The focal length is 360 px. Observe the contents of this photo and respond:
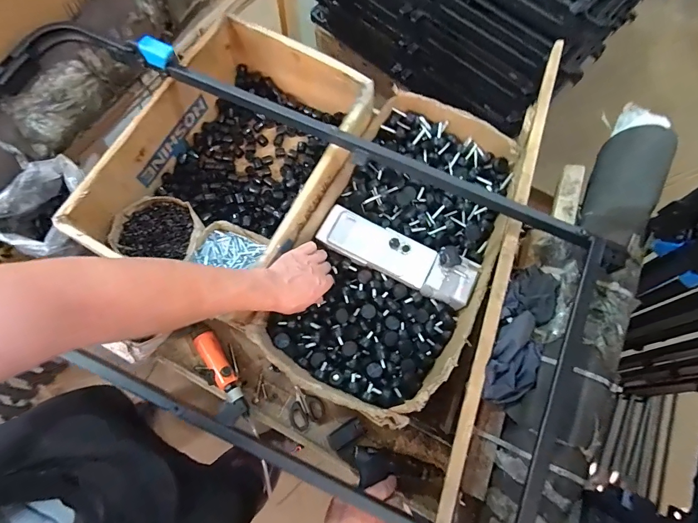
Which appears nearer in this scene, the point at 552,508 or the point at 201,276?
the point at 201,276

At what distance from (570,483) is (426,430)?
253 millimetres

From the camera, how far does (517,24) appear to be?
1.093 m

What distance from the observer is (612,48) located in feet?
6.066

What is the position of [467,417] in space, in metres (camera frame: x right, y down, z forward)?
(0.176, 0.231, 0.539)

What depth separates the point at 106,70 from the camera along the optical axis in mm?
715

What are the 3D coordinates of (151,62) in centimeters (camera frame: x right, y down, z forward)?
(-34.2, -34.5, 63.2)

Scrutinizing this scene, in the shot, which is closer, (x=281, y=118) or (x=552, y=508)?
(x=552, y=508)

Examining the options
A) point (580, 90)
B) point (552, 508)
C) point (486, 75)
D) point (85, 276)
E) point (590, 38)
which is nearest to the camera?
point (85, 276)

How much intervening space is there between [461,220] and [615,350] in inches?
13.30

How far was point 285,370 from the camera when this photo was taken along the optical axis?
58.3cm

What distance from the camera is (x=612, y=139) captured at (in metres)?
0.737

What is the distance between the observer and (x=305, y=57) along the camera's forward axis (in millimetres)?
749

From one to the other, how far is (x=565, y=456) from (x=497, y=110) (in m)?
1.193

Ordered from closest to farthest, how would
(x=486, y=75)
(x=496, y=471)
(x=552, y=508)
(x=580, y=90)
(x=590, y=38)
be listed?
(x=552, y=508) → (x=496, y=471) → (x=590, y=38) → (x=486, y=75) → (x=580, y=90)

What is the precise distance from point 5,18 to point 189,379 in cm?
71.8

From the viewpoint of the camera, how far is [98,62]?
0.703 m

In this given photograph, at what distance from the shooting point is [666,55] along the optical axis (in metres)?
1.740

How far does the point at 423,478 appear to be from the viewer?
2.205 ft

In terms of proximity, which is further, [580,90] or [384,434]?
[580,90]

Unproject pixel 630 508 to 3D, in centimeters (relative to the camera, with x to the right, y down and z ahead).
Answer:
(33.4, 29.3, 43.4)

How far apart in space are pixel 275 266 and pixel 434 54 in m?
1.178

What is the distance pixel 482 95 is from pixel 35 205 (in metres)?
1.371
